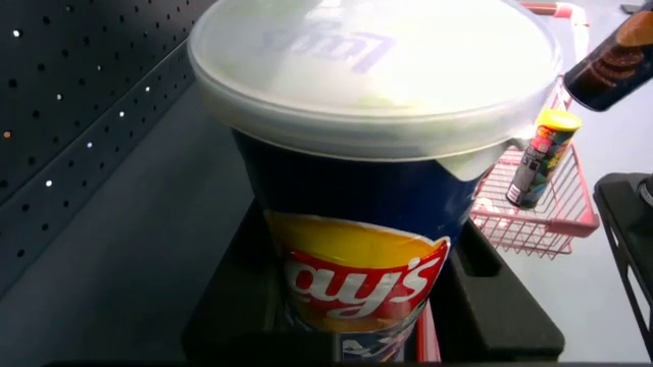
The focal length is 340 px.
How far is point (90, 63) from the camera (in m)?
0.32
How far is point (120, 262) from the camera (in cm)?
26.7
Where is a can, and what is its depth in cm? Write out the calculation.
Position in the image: (558, 122)
Edge pixels: (514, 204), (564, 111)
Size in the image = √((564 − 514)² + (204 − 111)²) = 106 px
Actual size ≈ 20.3 cm
Depth = focal length × actual size ÷ size in the image = 340 × 20.3 ÷ 106 = 65.1 cm
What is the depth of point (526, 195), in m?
0.70
